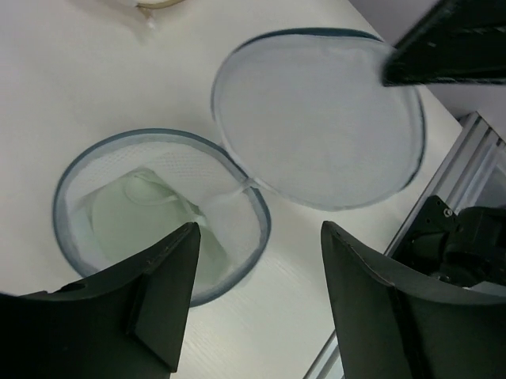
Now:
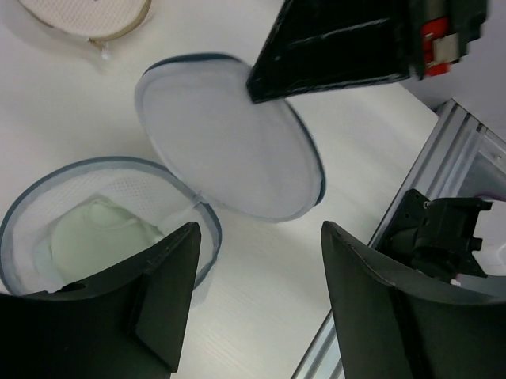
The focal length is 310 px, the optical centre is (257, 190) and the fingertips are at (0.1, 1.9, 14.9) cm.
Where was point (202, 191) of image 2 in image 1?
[255, 174]
